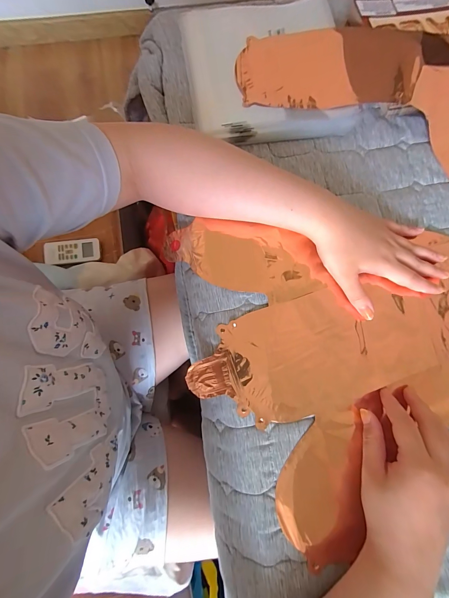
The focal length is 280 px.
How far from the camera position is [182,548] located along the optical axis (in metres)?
0.465

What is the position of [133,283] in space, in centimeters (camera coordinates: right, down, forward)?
(-18.0, -3.0, 55.3)

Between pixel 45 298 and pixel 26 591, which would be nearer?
pixel 26 591

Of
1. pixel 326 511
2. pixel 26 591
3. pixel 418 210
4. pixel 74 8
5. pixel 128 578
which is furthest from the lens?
pixel 74 8

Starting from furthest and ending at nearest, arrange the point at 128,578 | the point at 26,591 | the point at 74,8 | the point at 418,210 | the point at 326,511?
the point at 74,8 → the point at 128,578 → the point at 418,210 → the point at 326,511 → the point at 26,591

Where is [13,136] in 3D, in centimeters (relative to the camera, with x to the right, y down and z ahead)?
(-18.0, -13.9, 23.9)

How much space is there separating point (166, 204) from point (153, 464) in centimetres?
42.2

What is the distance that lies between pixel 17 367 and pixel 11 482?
9.1 centimetres

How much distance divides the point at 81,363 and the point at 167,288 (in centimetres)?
24.8

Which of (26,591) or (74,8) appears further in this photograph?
(74,8)

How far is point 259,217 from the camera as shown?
32.7 cm

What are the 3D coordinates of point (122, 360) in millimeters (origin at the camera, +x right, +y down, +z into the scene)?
(-182, 111, 502)

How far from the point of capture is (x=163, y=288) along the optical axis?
55.9cm

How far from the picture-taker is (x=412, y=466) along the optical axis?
0.818 ft

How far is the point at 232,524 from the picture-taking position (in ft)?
1.007

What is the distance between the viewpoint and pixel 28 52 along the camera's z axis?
121.9 centimetres

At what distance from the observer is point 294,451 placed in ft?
0.979

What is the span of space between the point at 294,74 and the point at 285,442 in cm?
48.4

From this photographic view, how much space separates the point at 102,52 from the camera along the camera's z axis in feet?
4.185

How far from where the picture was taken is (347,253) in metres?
0.316

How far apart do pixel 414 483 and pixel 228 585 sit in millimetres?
244

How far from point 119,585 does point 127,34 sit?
6.136ft

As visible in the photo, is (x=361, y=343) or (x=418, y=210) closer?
(x=361, y=343)
